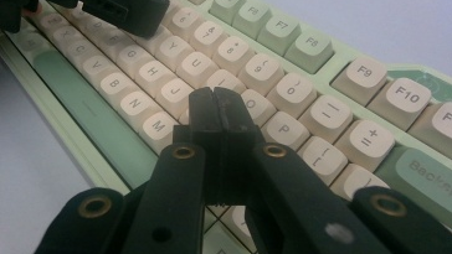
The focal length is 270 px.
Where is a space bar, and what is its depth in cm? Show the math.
Position in the image: (116, 140)
Edges: (81, 127), (107, 104)
Size in the image = √((107 - 81)² + (127 - 104)²) = 35 px
Actual size ≈ 1.7 cm
Depth = focal length × actual size / size in the image = 270 × 1.7 / 35 = 13.1 cm
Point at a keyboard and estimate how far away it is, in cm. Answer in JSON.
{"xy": [363, 113], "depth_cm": 12.2}
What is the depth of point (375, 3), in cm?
20.3
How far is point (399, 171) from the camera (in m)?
0.102
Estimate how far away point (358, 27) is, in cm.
19.1
